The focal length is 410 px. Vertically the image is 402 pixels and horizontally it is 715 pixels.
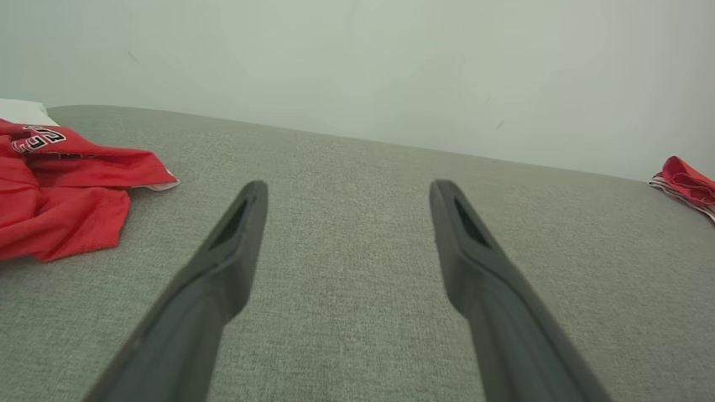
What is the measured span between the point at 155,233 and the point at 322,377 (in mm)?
142

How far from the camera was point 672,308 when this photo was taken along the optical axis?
0.301 m

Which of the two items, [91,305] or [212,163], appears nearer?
[91,305]

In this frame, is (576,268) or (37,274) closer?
(37,274)

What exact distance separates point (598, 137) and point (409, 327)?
0.582 metres

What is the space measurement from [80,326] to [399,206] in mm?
228

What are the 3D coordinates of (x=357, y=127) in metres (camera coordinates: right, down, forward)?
(-0.001, -0.114, 0.631)

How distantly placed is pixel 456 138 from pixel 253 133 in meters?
0.350

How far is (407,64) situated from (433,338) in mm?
444

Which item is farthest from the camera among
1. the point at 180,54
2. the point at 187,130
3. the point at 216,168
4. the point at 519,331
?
the point at 180,54

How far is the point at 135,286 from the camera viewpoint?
231mm

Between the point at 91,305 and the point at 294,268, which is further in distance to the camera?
the point at 294,268

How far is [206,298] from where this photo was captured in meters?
0.077

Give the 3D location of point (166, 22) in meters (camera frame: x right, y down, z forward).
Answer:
(-0.267, -0.248, 0.534)

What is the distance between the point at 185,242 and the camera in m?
0.264

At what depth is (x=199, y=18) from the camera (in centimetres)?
53.4

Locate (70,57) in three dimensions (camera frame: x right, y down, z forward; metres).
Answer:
(-0.414, -0.205, 0.547)

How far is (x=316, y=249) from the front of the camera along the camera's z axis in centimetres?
27.9

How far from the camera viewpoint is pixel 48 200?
0.249m

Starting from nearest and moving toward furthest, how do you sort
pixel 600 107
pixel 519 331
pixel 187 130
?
pixel 519 331 → pixel 187 130 → pixel 600 107

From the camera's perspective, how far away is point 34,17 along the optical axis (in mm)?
517

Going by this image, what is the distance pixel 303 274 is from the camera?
258 mm

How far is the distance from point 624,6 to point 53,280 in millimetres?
724
